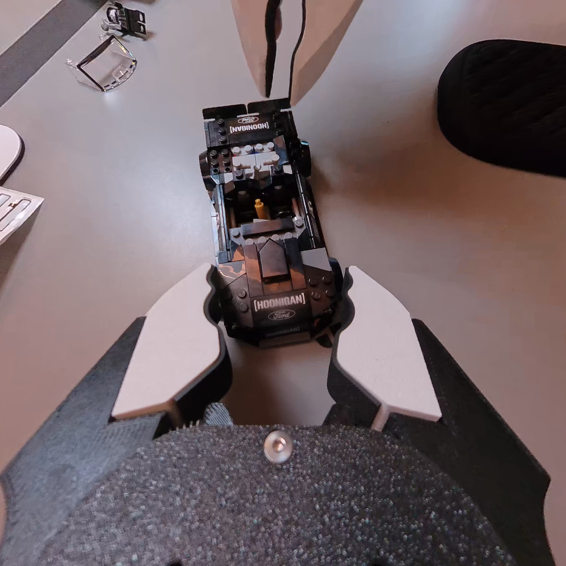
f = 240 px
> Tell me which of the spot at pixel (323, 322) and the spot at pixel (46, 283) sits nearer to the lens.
the spot at pixel (323, 322)
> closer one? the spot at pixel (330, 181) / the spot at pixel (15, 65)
the spot at pixel (330, 181)
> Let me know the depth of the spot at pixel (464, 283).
around 164 mm
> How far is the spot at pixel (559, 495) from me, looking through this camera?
around 127 mm
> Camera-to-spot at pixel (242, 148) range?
around 169 mm
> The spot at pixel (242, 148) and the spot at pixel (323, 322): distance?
around 133 mm
